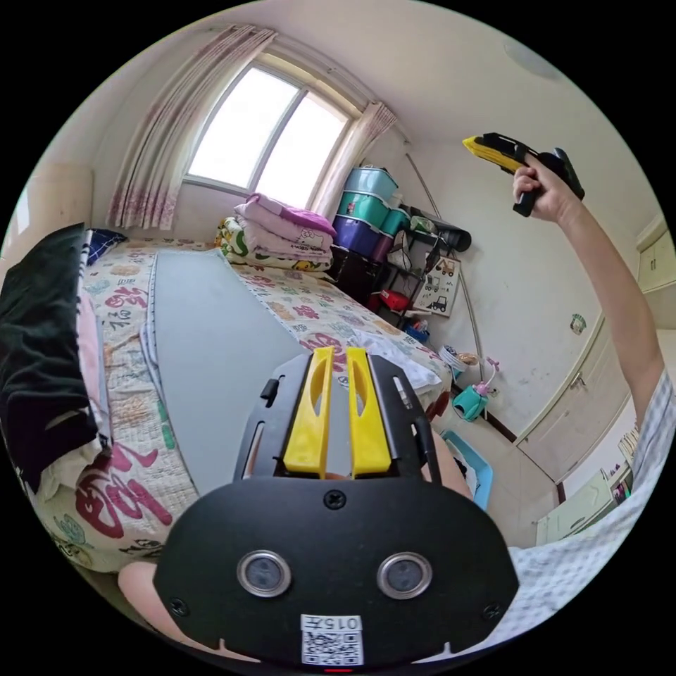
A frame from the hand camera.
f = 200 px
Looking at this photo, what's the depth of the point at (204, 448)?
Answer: 0.9 ft
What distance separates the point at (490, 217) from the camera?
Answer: 5.1 ft
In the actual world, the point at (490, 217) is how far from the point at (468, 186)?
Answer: 1.6 ft
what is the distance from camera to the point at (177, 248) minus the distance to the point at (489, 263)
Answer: -1.7 ft
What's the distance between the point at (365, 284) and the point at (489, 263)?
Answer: 4.7 ft
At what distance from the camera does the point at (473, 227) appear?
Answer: 5.6 ft
